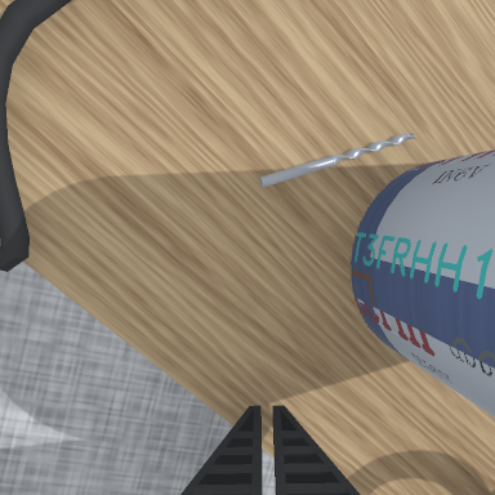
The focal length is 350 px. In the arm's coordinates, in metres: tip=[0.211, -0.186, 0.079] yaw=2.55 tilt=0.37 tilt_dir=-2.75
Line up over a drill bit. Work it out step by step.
Drill bit: pixel (330, 160)
Where the gripper would land: (264, 410)
Offset right in the image ≈ 0.021 m
Offset up in the image ≈ 0.079 m
Image right, in the arm's axes = (cos(yaw), sin(yaw)) = (cos(2.55), sin(2.55)) = (-0.830, 0.558)
Image up, in the arm's axes = (-sin(yaw), cos(yaw)) = (-0.558, -0.830)
Move = offset right × image right + offset up × image up = 0.021 × (-0.830, 0.558) + 0.079 × (-0.558, -0.830) = (-0.062, -0.054) m
New position = tip + move = (0.211, -0.186) + (-0.062, -0.054) = (0.149, -0.240) m
Length of the move = √((-0.062)² + (-0.054)²) = 0.082 m
Lined up before moving (within 0.02 m)? 0.082 ≥ 0.02, so no
